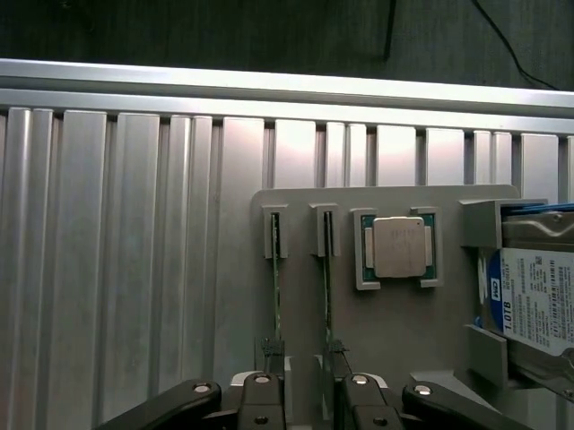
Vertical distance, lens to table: 269 mm
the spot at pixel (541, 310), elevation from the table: 73 mm
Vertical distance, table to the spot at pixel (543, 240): 78 mm
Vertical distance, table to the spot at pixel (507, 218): 48 mm
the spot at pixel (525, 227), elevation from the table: 65 mm
